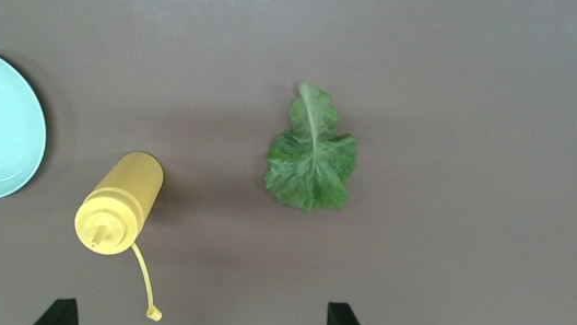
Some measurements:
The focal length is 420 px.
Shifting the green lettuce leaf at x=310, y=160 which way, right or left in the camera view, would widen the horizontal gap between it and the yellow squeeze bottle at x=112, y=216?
right

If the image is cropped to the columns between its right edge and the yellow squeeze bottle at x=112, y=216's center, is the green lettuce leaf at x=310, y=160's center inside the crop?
yes

